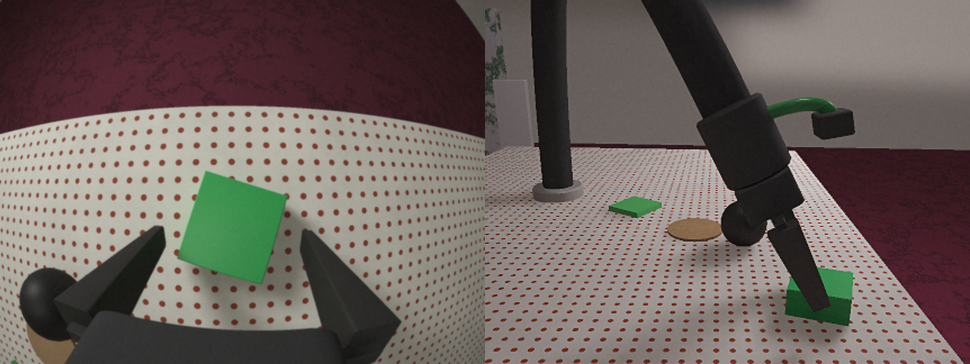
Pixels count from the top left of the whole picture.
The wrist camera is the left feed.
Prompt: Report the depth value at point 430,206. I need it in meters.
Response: Approx. 0.197 m.

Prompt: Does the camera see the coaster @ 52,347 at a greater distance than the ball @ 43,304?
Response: Yes.

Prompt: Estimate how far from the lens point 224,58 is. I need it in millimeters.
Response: Approx. 1130 mm.

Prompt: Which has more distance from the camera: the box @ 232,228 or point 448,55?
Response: Point 448,55.

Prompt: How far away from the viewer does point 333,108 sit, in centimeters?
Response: Approx. 110.1 cm.

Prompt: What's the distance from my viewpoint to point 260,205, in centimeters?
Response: Approx. 15.8 cm.

